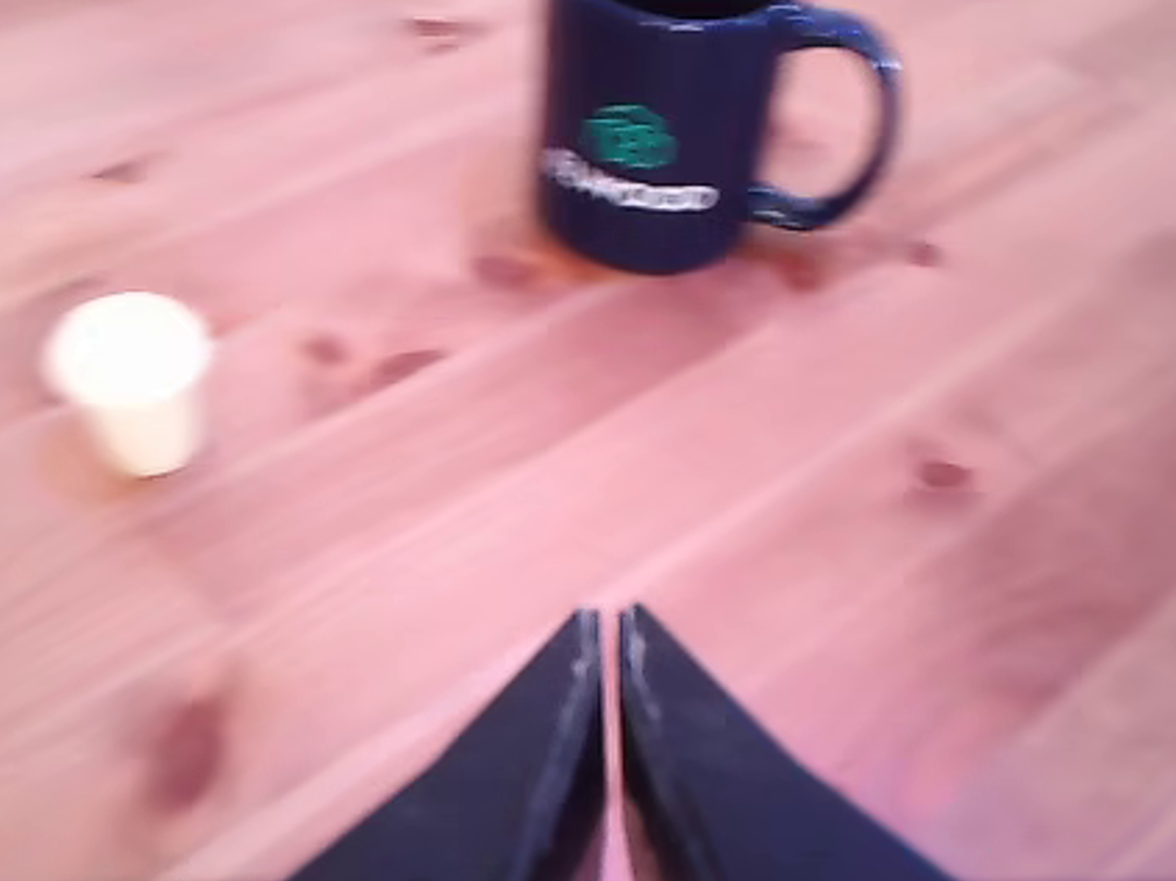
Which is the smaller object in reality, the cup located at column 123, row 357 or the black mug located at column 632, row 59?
cup
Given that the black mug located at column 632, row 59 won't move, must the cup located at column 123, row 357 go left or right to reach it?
right
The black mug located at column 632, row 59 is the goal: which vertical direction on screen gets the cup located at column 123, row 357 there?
up
